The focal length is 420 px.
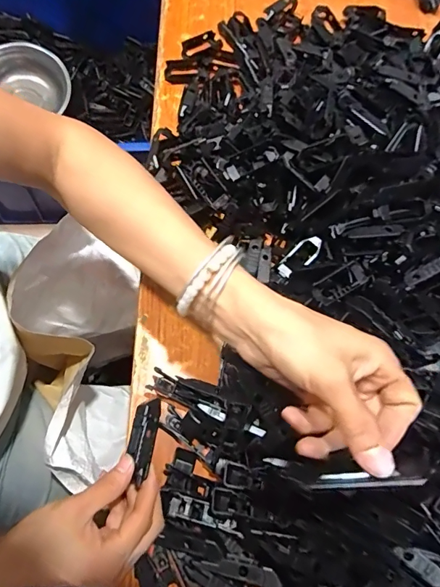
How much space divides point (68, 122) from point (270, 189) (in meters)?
0.197

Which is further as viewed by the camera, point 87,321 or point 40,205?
point 40,205

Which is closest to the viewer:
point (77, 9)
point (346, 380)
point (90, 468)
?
point (346, 380)

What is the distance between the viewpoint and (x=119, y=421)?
1.693ft

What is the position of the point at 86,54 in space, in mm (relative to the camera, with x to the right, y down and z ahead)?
(-321, -562, 954)

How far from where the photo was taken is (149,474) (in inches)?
12.14

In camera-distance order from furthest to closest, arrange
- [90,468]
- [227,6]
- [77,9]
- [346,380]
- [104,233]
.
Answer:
[77,9] > [227,6] > [90,468] > [104,233] > [346,380]

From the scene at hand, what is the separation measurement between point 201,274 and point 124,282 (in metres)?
0.244

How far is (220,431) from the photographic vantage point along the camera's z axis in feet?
1.146

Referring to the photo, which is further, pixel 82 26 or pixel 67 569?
pixel 82 26

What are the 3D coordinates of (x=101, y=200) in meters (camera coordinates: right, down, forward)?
(-0.090, -0.069, 0.300)

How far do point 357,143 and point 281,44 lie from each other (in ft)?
0.628

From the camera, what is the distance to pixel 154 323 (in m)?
0.393

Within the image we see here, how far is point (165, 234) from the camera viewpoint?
0.289 metres

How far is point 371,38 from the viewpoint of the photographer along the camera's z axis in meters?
0.500

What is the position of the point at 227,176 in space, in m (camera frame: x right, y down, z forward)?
(0.003, -0.109, 0.397)

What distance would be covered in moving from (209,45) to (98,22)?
1.994 ft

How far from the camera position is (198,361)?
0.394 meters

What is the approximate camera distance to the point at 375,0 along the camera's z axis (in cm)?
55.3

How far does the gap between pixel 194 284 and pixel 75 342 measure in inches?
7.48

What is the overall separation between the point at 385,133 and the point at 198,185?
0.558ft

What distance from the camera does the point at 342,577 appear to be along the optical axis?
0.313 m

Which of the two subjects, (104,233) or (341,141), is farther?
(341,141)
